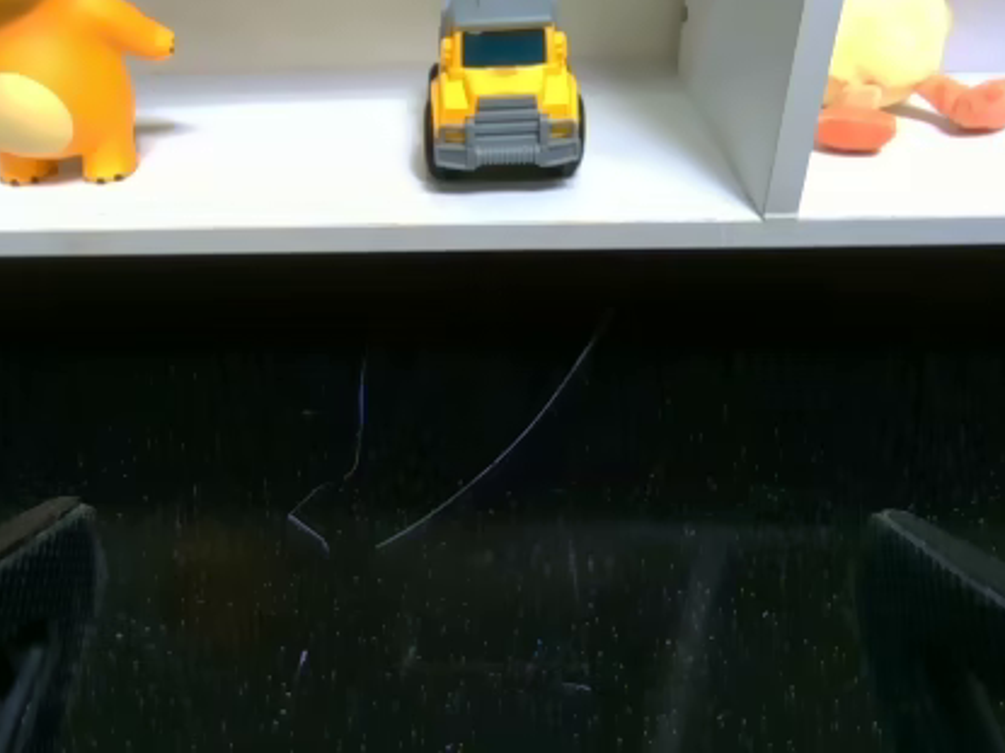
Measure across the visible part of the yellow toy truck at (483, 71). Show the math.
True span ≈ 5.3 cm
Endpoints: (433, 73), (571, 70)
Span in the image = √((571 − 433)² + (73 − 70)²) = 138 px
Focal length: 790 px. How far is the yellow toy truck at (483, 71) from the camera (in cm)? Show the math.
Depth = focal length × true span ÷ span in the image = 790 × 5.3 ÷ 138 = 30.3 cm
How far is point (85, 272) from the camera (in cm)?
46.3
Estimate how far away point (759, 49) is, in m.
0.286
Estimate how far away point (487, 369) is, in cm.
36.9
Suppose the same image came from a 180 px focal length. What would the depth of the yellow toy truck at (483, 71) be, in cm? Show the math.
Depth = focal length × true span ÷ span in the image = 180 × 5.3 ÷ 138 = 6.9 cm
